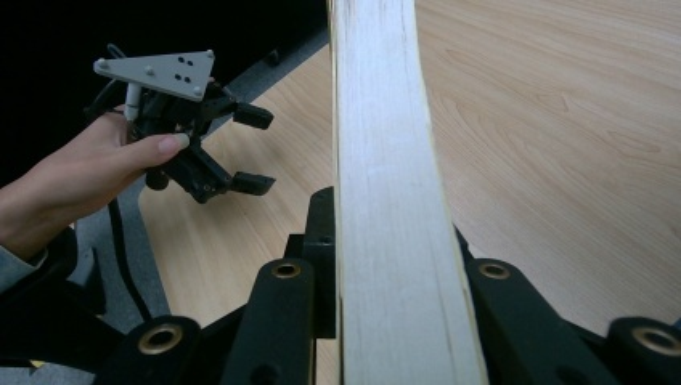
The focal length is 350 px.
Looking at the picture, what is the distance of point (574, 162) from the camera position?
0.284 m

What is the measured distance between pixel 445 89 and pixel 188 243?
330mm

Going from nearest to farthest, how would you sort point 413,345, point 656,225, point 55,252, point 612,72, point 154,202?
point 413,345
point 656,225
point 612,72
point 55,252
point 154,202

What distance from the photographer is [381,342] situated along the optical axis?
6.0 centimetres

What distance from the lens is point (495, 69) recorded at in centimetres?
36.4

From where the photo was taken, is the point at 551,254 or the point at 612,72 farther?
the point at 612,72

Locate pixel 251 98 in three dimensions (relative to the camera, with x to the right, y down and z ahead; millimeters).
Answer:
(-389, -413, 1537)

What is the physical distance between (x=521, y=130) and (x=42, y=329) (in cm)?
54.5

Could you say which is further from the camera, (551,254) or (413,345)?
(551,254)

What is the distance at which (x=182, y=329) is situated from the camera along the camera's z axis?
0.062 metres

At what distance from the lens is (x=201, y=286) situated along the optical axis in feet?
1.159

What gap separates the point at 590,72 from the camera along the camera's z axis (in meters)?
0.322

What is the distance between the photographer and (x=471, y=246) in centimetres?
27.9

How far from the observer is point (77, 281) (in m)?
1.324

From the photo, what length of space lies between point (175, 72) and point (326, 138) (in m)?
0.175

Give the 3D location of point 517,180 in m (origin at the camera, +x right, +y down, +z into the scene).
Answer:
(0.151, -0.010, 0.293)
